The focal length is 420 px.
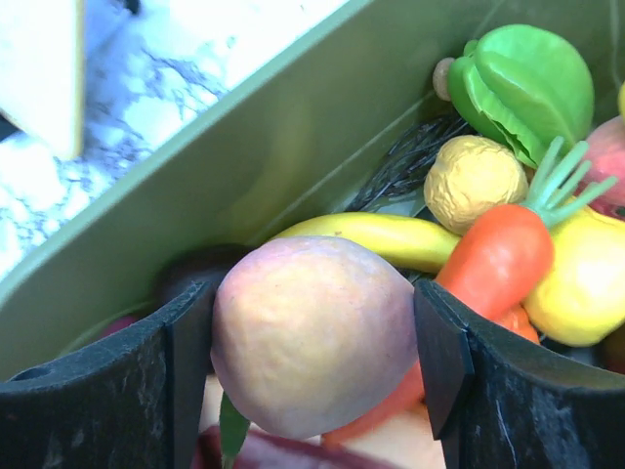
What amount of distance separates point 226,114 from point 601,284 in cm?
19.5

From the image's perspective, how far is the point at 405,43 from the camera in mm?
205

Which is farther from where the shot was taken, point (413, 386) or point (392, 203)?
point (392, 203)

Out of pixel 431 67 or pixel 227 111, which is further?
pixel 431 67

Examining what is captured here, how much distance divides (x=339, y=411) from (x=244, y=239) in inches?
5.47

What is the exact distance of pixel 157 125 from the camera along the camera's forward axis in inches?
14.21

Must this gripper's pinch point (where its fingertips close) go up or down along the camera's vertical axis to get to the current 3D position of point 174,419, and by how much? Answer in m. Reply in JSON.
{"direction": "down", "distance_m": 0.023}

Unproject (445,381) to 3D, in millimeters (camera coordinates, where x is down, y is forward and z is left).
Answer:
(35, 98, -32)

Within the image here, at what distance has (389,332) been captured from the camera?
130 mm

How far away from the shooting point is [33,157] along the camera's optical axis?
36.8 centimetres

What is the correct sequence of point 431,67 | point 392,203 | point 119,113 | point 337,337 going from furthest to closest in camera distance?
1. point 119,113
2. point 392,203
3. point 431,67
4. point 337,337

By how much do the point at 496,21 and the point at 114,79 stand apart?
31.2 cm

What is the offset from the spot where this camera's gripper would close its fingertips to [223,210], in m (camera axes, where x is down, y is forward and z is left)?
(-0.031, 0.062, 0.046)

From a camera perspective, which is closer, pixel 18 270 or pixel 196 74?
pixel 18 270

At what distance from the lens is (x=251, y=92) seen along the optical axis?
16.5 centimetres

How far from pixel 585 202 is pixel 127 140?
0.337m

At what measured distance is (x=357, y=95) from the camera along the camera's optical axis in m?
0.215

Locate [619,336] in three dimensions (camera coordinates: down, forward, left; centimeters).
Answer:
(5.4, 21.3, -16.3)

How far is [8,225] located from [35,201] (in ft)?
0.093

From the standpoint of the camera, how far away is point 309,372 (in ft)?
0.392

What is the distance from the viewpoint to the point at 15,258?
349mm

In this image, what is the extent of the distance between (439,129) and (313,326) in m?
0.194

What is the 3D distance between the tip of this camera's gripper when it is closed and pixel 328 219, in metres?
0.109

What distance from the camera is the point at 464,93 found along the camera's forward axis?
0.215 meters

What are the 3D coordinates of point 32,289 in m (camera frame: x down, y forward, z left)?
(0.021, 0.162, 0.103)

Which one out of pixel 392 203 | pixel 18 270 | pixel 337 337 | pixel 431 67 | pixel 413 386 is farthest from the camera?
pixel 392 203

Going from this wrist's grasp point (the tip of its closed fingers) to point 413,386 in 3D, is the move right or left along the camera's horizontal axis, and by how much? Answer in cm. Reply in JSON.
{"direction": "right", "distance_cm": 4.3}
